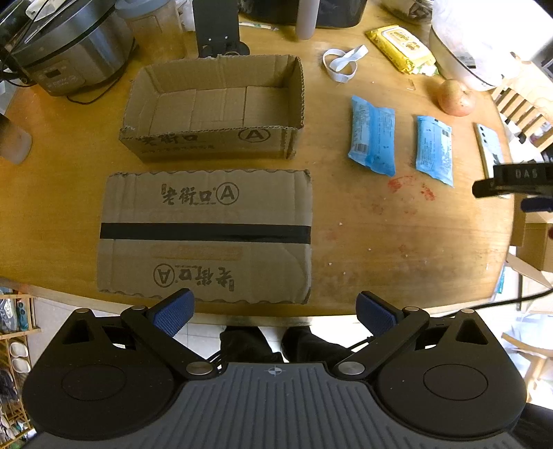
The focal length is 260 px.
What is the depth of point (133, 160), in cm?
33.0
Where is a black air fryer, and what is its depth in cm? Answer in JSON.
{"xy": [344, 19], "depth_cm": 35.6}
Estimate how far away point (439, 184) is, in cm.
34.6
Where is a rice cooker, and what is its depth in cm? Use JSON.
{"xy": [96, 50], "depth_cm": 24.9}
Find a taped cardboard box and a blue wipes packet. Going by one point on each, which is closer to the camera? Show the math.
Taped cardboard box: at (229, 236), depth ≈ 23.6 cm
Blue wipes packet: at (371, 150), depth ≈ 32.4 cm
Compare the depths: 23.6 < 32.4
Closer to the camera: taped cardboard box
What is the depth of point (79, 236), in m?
0.312
